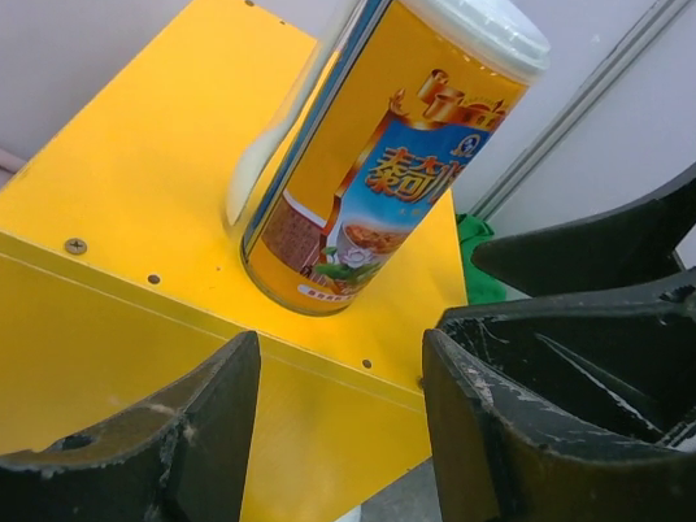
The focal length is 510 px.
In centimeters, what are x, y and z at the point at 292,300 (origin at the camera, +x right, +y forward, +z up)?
(-2.5, 23.0, -1.8)

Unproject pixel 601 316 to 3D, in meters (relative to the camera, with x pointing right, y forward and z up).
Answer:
(0.081, 0.161, -0.018)

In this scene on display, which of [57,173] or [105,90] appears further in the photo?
[105,90]

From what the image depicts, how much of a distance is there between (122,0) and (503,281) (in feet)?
1.582

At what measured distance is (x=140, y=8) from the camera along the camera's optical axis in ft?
1.714

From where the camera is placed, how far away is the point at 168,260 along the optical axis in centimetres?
21.8

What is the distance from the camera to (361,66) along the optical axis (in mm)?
172

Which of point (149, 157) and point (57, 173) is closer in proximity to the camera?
point (57, 173)

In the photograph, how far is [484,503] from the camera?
83mm

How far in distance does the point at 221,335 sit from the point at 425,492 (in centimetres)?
50.4

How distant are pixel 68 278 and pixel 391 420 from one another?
0.162 metres

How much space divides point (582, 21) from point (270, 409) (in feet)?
2.466

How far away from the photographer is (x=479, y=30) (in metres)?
0.152

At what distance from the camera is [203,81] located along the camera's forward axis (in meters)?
0.325

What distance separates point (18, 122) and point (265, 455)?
0.497 m

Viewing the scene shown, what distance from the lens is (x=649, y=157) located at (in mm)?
791

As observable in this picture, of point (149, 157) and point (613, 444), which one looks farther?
point (149, 157)

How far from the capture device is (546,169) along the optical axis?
0.941m

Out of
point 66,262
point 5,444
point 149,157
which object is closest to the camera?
point 66,262

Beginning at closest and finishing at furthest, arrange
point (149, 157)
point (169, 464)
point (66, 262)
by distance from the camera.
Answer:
1. point (169, 464)
2. point (66, 262)
3. point (149, 157)

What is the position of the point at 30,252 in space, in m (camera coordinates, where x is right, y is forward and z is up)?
(-0.122, 0.193, 0.003)

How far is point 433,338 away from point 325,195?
0.281 feet

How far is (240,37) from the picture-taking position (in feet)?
1.302
